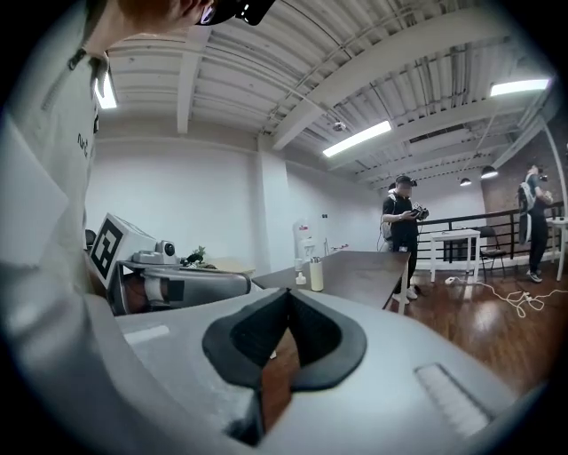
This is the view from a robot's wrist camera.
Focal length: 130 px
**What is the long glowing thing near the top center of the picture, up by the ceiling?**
A ceiling light.

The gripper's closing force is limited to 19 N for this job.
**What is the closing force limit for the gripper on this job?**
The closing force limit is 19 N.

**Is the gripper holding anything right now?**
No, the gripper doesn't appear to be holding anything.

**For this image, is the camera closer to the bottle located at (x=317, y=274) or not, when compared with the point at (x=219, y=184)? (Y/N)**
Y

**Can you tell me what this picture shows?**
A wide-angle view past a gripper's dark fingers into a white-walled room with a dark table, a wooden floor, and people standing around.

